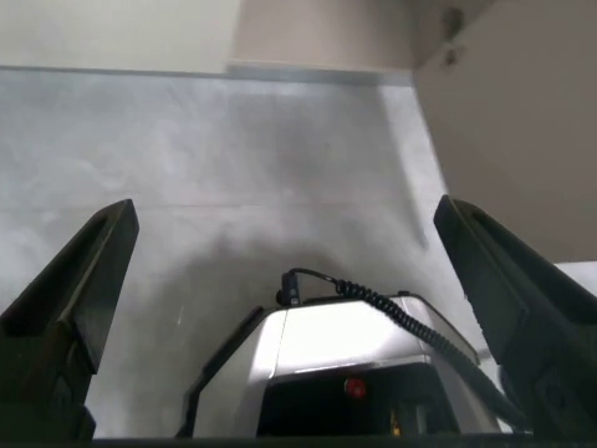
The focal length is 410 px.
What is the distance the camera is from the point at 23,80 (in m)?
0.719

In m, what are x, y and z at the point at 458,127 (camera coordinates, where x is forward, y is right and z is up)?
(0.770, 0.288, 0.176)

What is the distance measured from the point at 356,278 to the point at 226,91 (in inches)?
19.12

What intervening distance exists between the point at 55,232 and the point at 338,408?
1.902ft

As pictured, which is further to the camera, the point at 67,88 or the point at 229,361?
the point at 67,88

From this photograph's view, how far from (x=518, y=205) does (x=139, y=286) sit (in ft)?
2.206

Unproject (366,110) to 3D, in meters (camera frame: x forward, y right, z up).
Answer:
(0.952, 0.152, 0.261)

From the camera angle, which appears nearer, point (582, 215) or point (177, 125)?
point (582, 215)

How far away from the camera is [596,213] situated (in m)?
0.569

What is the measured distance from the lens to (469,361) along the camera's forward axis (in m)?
0.643

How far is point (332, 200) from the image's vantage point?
89.7 cm

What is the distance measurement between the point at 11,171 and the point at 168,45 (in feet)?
1.233

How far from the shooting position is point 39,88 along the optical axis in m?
0.725

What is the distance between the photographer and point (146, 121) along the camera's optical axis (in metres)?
0.785

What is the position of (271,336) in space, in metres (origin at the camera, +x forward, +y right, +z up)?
(0.559, -0.038, -0.156)

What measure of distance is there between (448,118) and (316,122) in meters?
0.270

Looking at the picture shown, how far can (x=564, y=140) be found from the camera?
23.22 inches

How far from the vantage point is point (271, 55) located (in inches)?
27.54

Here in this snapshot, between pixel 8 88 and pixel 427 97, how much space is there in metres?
0.808

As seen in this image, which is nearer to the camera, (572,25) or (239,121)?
(572,25)

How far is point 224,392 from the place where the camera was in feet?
1.750
